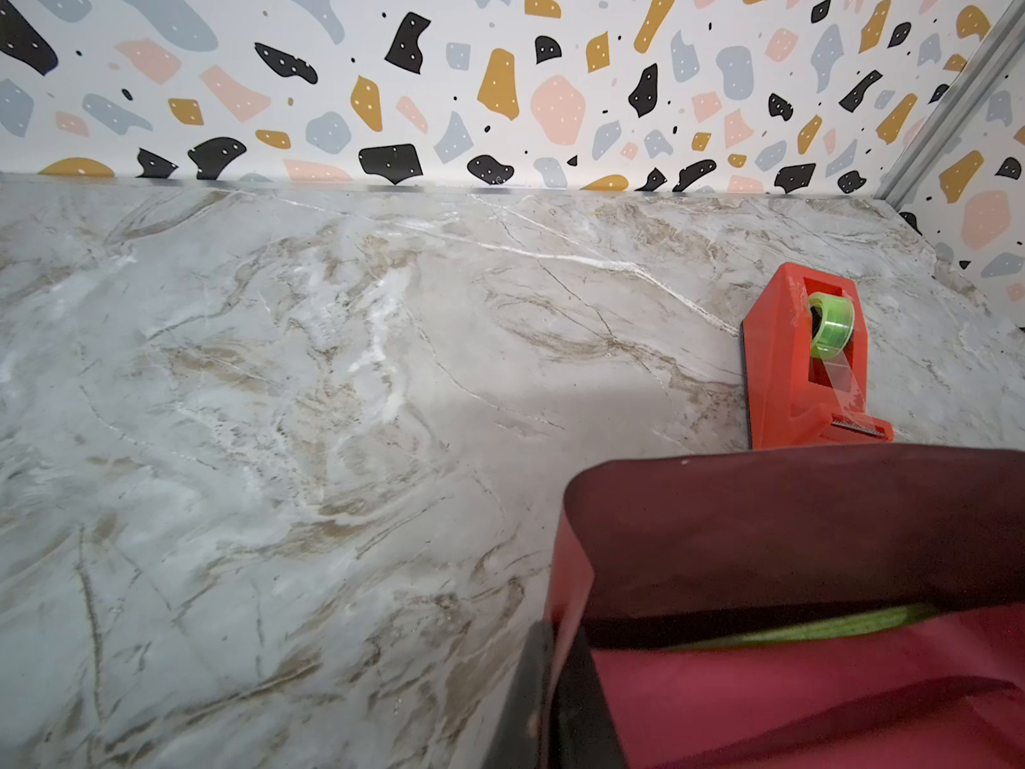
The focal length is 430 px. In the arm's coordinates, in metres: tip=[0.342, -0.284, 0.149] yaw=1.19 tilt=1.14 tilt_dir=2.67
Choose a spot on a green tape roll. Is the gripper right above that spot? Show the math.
Green tape roll: pixel (831, 329)
Going straight down, the gripper lands at: (501, 715)
Error right in the image ~ 0.198 m
Error up in the image ~ 0.194 m
Image right, in the arm's axes = (cos(yaw), sin(yaw)) = (cos(1.19), sin(1.19)) = (0.372, 0.928)
Image up, in the arm's axes = (-sin(yaw), cos(yaw)) = (-0.928, 0.372)
Move = error right * image right + error up * image up = 0.198 * (0.372, 0.928) + 0.194 * (-0.928, 0.372) = (-0.106, 0.256) m
Target = tip + move = (0.342, -0.284) + (-0.106, 0.256) = (0.236, -0.028) m
Distance to move = sqrt((-0.106)**2 + 0.256**2) = 0.277 m
Lined up (within 0.02 m)? 0.277 >= 0.02, so no
